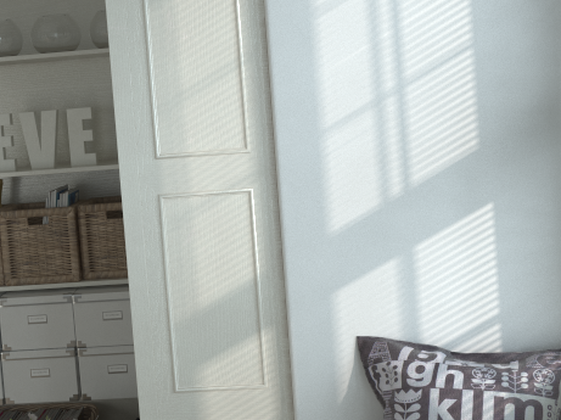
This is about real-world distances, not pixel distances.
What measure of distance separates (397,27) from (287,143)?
39 cm

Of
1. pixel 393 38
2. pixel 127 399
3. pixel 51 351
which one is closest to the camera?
pixel 393 38

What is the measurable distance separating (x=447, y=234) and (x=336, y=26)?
1.91ft

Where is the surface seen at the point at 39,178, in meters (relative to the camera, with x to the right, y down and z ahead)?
(-0.93, -0.12, 4.09)

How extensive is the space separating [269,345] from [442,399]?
0.46 m

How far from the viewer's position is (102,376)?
376cm

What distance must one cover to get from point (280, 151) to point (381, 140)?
25 centimetres

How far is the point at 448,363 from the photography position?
8.70ft

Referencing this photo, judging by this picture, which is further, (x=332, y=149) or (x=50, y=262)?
(x=50, y=262)

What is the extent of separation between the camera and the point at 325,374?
2.76m

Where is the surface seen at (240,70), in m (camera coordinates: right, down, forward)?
(-0.10, -0.35, 2.71)

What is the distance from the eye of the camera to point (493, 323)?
108 inches

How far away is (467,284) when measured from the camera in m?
2.73

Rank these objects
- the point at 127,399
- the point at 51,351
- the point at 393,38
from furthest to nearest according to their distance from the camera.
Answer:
the point at 127,399 > the point at 51,351 > the point at 393,38

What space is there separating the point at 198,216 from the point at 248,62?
1.34 feet

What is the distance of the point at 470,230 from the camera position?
107 inches

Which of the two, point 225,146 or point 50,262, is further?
point 50,262

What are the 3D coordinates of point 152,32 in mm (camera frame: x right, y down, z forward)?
(-322, -449, 2698)

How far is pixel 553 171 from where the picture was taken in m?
2.70

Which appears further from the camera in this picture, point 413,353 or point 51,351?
point 51,351

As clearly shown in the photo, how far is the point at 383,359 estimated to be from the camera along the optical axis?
2.69 m

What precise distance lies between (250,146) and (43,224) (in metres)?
1.33

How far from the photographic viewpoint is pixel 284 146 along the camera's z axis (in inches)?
106
